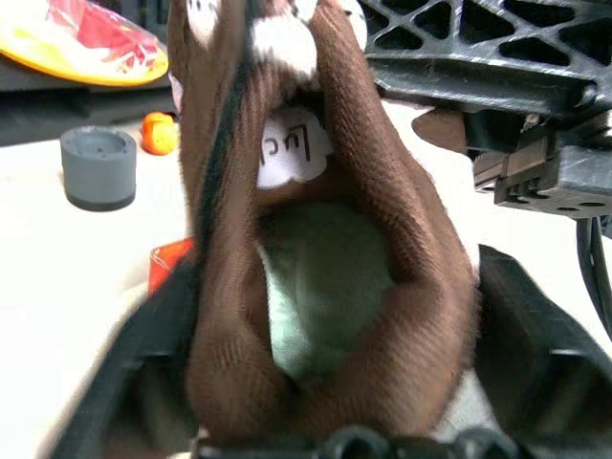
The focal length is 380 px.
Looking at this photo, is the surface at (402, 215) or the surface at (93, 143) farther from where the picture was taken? surface at (93, 143)
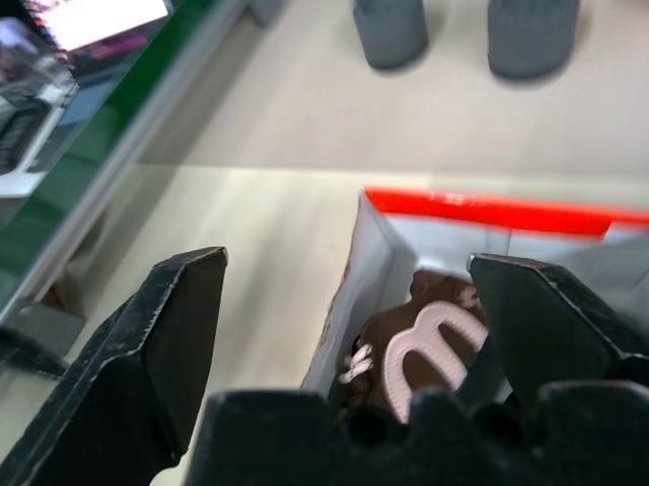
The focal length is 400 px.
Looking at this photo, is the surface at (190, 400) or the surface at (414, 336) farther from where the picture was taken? surface at (414, 336)
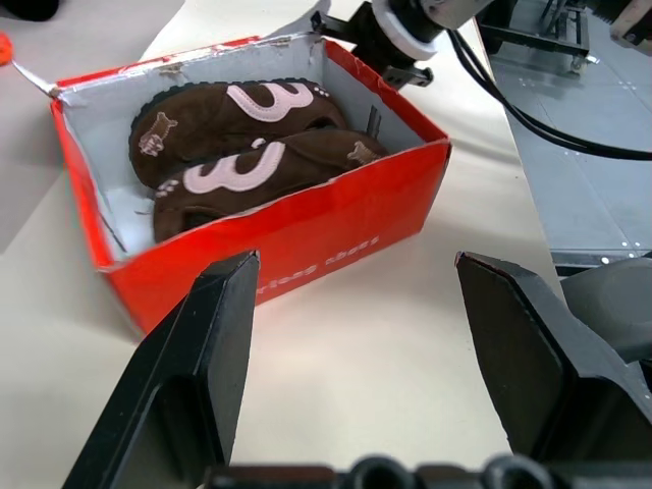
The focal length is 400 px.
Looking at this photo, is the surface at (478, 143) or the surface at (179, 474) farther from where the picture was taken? surface at (478, 143)
